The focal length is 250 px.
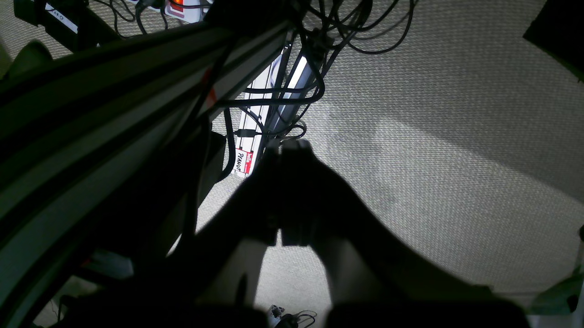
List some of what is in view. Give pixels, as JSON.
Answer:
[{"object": "carpet", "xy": [433, 150]}, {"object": "red-and-white tag", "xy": [242, 162]}, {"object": "frame rail", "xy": [92, 105]}]

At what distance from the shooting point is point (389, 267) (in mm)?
55

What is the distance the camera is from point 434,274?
0.175 feet
